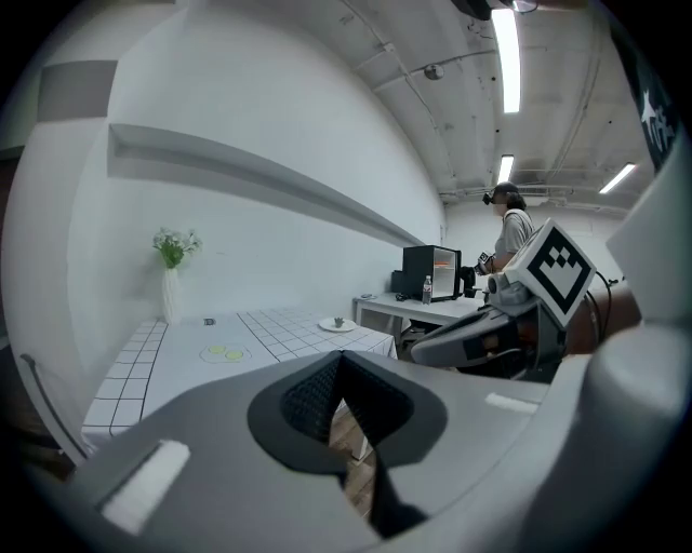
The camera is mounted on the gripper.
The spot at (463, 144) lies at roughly 214.7 centimetres from the camera.
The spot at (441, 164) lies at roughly 269.4 centimetres from the camera.
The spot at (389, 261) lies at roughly 187.0 centimetres from the camera.
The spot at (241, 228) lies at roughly 68.0 centimetres from the camera.
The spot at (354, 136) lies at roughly 104.7 centimetres from the camera.
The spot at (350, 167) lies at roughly 103.2 centimetres from the camera.
